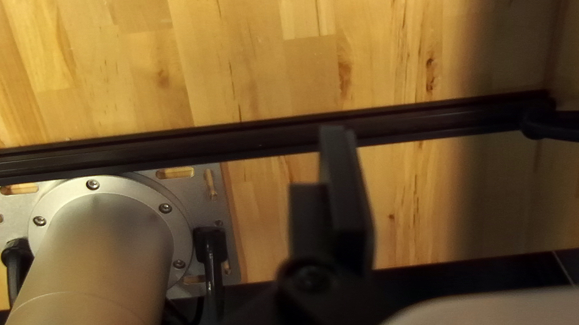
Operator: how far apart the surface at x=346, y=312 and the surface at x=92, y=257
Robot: My estimate is 13.5 inches.
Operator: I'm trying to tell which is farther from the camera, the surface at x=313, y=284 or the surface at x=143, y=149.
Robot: The surface at x=143, y=149 is further away.
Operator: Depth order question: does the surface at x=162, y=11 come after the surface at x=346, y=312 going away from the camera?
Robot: Yes.
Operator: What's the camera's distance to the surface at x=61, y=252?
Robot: The depth is 16.4 inches.
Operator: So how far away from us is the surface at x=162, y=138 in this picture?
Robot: The camera is 18.4 inches from the surface at x=162, y=138.
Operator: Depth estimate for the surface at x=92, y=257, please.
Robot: Estimated at 16.1 inches.
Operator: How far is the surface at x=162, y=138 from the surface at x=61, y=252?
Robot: That's roughly 4.2 inches.
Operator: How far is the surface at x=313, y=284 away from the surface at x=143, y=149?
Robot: The distance is about 15.0 inches.
